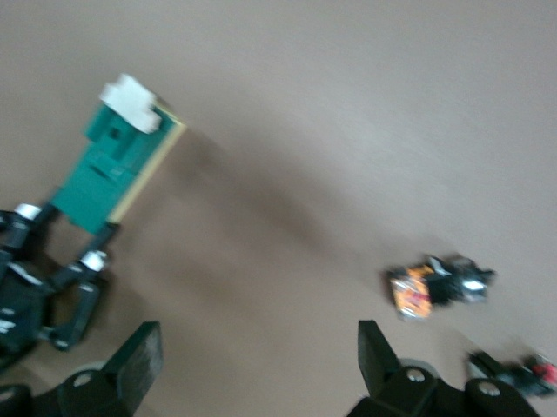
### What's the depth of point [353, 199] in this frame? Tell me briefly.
It's 28.2 centimeters away.

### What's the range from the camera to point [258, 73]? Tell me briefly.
It's 27.1 centimeters away.

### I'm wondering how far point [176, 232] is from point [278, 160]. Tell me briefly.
About 11.3 centimeters.

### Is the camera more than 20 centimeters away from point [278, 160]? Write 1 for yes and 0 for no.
1

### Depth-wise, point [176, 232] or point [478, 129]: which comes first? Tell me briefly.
It's point [478, 129].

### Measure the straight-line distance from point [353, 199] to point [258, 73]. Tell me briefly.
I get 12.9 centimeters.

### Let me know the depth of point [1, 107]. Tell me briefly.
Around 29.8 centimeters.

